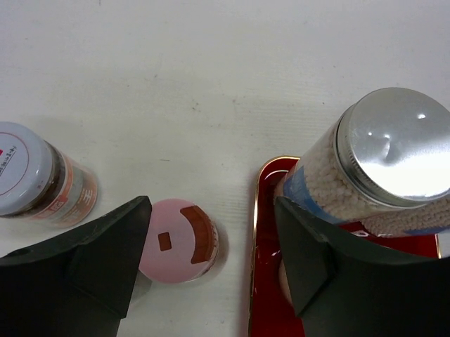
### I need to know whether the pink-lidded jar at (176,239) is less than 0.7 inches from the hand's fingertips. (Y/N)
N

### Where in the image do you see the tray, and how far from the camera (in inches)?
(264,281), 9.5 inches

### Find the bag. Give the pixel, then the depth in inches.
not in the image

